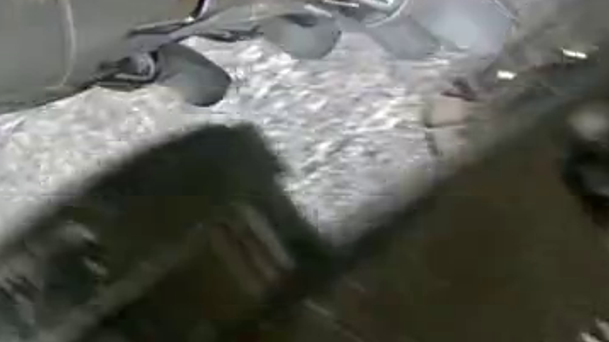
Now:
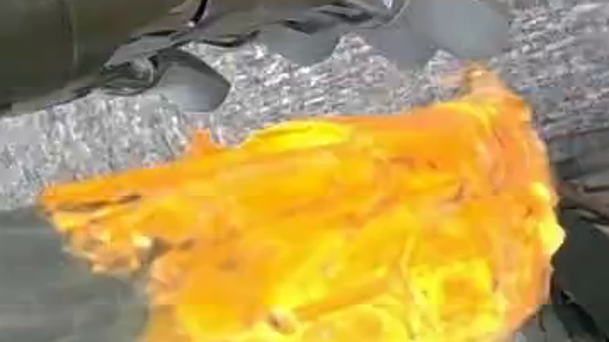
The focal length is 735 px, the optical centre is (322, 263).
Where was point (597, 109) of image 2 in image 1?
out of view
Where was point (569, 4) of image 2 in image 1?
out of view
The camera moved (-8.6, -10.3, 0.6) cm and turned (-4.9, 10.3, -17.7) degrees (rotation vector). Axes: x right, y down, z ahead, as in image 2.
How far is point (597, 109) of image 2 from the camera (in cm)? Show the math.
In image 1: out of view, so can't triangulate
Estimated depth: about 67.0 cm
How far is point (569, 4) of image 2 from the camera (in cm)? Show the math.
In image 1: out of view, so can't triangulate
Estimated depth: about 64.9 cm
